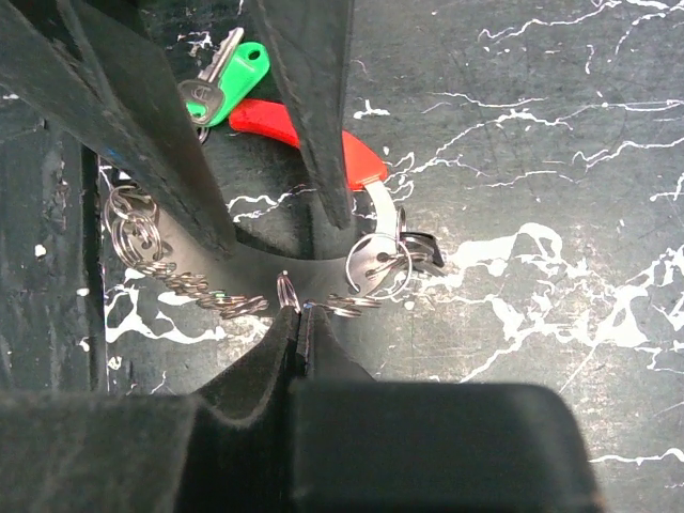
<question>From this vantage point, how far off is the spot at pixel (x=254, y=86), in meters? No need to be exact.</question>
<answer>About 0.21 m.</answer>
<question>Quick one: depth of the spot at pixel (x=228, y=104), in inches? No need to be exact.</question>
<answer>About 8 in.</answer>
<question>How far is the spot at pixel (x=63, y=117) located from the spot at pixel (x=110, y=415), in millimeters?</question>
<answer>About 85 mm.</answer>
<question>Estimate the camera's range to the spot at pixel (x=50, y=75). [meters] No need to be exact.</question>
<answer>About 0.09 m.</answer>
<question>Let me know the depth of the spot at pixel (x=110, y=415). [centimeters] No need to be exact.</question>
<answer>About 3 cm.</answer>
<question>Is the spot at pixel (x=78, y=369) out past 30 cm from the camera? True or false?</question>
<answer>False.</answer>
